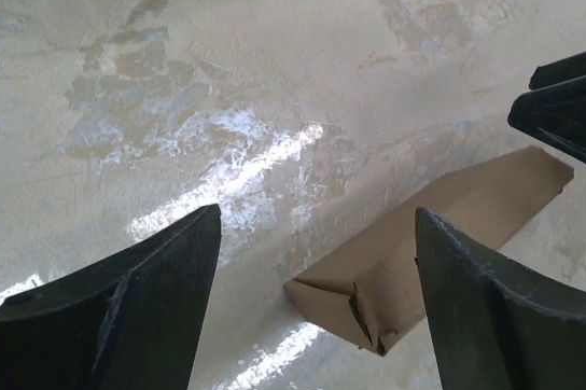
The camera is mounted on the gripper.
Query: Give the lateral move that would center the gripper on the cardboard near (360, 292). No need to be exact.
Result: 16mm to the right, roughly.
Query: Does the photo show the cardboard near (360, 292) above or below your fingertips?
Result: The cardboard near (360, 292) appears below the fingertips in the photo.
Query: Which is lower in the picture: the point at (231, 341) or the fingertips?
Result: In the picture, the point at (231, 341) appears lower than the fingertips.
